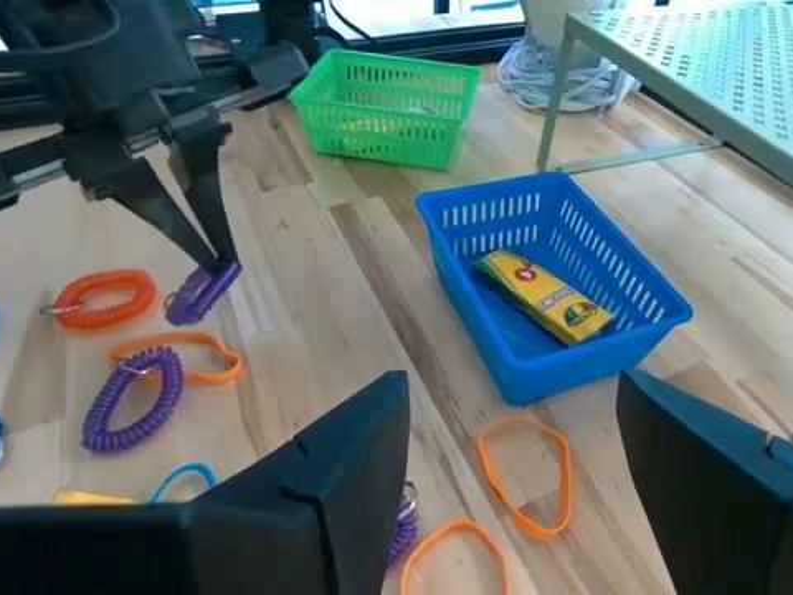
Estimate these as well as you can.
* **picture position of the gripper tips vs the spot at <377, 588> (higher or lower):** higher
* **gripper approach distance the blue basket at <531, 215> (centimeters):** 29.4
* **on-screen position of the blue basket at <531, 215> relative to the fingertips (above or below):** above
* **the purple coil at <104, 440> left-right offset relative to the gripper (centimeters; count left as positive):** 19.6
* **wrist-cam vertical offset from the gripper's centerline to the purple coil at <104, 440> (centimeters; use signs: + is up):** -10.5
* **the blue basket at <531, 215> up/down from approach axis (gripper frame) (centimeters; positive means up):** -2.7
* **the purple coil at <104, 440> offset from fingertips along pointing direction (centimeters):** 12.7
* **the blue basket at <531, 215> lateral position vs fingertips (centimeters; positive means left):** -3.1
